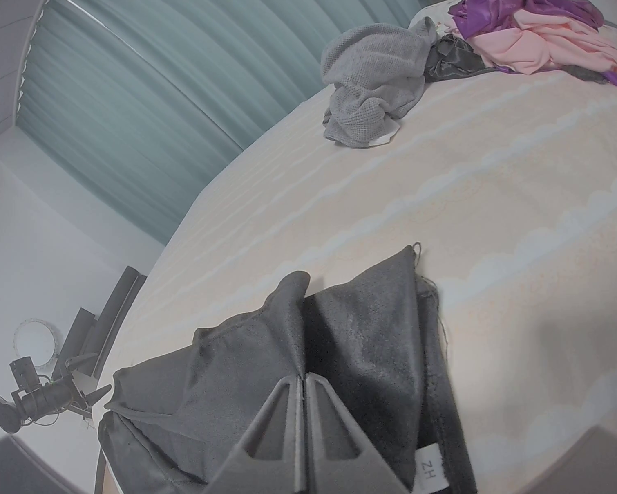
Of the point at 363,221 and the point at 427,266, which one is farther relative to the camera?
the point at 363,221

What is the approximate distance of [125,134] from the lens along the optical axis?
1310mm

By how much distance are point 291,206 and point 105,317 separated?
2246mm

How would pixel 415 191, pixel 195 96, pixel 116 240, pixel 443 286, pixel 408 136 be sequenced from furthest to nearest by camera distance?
pixel 116 240 → pixel 195 96 → pixel 408 136 → pixel 415 191 → pixel 443 286

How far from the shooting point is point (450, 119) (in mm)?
176

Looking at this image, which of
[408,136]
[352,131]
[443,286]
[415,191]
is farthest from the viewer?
[352,131]

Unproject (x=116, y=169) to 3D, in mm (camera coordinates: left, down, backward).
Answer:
(1794, -784, -1499)

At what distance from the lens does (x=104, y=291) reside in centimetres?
158.3

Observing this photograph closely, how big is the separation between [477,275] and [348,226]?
0.102m

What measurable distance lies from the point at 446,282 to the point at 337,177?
16.9cm

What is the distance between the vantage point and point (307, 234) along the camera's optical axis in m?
0.201

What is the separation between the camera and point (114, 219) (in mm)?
1790

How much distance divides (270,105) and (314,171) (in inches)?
51.36

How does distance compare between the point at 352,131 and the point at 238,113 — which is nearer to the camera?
the point at 352,131

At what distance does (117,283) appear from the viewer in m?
1.606

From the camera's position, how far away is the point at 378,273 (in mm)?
112

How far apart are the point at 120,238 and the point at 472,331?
272.4 centimetres

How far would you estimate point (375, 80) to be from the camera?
8.42 inches

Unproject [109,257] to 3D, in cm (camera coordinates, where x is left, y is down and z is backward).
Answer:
(207.4, 5.7, -167.0)

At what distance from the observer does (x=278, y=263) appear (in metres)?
0.203

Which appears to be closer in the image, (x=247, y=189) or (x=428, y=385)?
(x=428, y=385)

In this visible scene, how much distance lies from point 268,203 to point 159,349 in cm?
30.2

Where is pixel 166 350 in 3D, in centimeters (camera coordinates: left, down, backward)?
(21.4, 15.1, -25.5)
